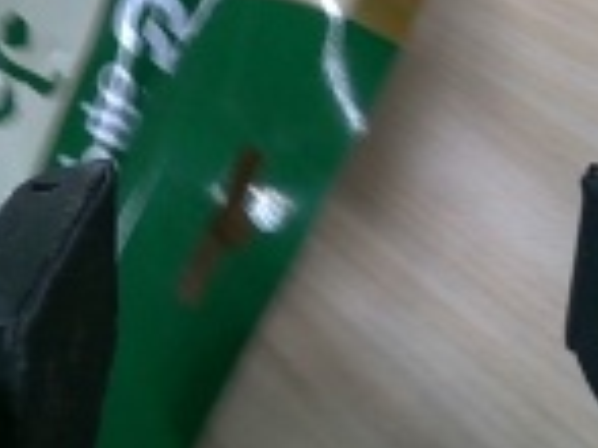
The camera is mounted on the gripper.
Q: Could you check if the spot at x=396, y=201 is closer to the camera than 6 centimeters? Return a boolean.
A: False
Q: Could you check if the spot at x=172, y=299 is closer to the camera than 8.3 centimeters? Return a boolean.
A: False
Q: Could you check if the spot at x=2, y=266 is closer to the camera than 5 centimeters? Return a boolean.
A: False
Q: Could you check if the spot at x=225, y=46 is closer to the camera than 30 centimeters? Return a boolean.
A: True
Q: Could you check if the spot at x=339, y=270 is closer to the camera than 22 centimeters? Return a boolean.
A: True
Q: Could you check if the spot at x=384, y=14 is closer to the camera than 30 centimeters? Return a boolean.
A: True
